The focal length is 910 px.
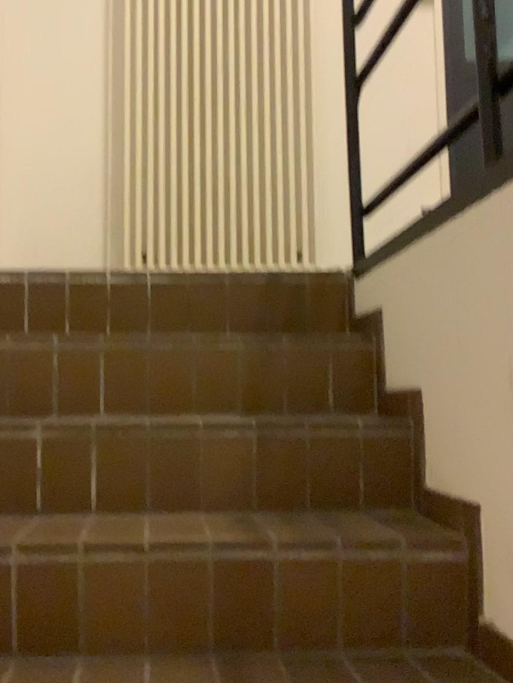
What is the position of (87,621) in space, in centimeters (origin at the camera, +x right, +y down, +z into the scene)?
(-27, 44, 147)

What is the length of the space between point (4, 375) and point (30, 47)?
6.64ft

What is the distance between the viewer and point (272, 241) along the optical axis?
11.4 feet

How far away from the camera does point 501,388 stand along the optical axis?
140 centimetres

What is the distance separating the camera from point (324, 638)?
4.98ft

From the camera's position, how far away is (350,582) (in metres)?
1.52

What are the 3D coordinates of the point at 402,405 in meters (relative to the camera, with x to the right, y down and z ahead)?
(0.29, 0.13, 1.88)

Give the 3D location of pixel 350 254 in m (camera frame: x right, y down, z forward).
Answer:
(0.25, -0.23, 2.43)

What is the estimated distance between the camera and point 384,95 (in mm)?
3354

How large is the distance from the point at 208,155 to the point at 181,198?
20 cm

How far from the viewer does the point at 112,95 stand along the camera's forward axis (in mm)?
3534

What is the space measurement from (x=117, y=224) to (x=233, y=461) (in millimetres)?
1907

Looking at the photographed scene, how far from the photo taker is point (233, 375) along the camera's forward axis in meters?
2.08

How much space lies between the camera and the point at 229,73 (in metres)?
3.51

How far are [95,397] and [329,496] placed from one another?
57cm

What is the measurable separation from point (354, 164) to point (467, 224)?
0.95 meters

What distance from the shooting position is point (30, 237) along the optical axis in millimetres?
3494
